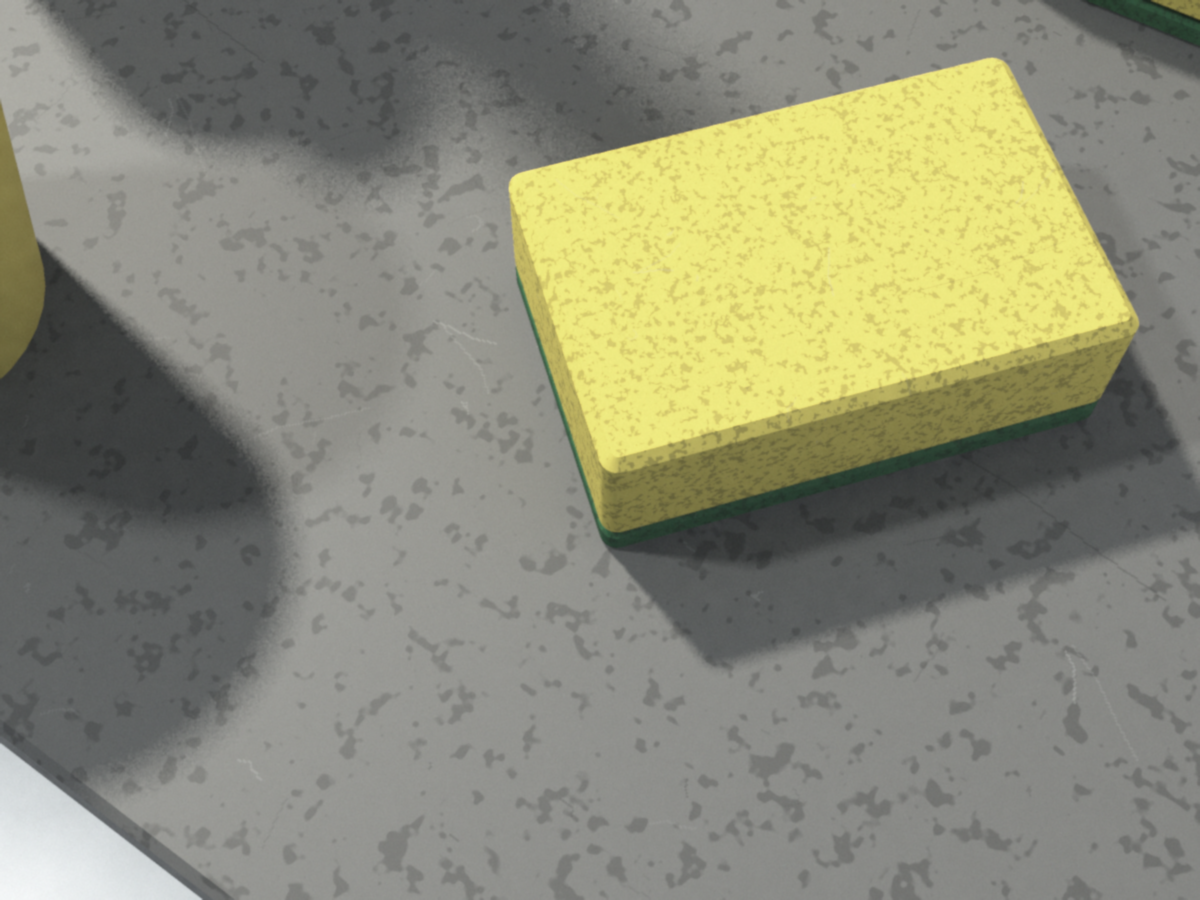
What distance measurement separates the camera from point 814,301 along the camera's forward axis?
0.295m

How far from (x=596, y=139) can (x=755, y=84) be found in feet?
0.119

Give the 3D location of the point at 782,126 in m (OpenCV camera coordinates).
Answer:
(0.033, -0.059, 0.311)

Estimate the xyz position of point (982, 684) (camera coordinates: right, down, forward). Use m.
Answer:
(0.067, 0.041, 0.299)

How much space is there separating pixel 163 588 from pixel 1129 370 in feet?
0.608

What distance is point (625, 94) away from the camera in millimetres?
357

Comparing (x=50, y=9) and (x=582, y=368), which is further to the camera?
(x=50, y=9)

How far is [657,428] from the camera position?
0.930 ft

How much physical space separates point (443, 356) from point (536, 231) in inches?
1.55

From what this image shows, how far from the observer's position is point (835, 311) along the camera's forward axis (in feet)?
0.964

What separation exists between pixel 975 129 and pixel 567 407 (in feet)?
0.295

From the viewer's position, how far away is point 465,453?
1.048 ft

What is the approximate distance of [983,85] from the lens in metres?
0.316

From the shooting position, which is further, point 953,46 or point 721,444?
point 953,46

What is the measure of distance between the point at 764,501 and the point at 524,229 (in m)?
0.065

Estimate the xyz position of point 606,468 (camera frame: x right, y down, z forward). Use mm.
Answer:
(1, 3, 282)

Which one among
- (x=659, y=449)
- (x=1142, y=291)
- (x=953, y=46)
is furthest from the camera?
(x=953, y=46)

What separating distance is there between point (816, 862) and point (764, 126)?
0.428 feet

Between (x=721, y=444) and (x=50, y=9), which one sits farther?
(x=50, y=9)

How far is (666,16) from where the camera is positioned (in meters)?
0.367

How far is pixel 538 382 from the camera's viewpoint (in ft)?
1.071

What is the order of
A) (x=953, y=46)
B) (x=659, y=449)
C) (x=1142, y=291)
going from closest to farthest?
(x=659, y=449)
(x=1142, y=291)
(x=953, y=46)

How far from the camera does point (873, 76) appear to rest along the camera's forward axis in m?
0.359
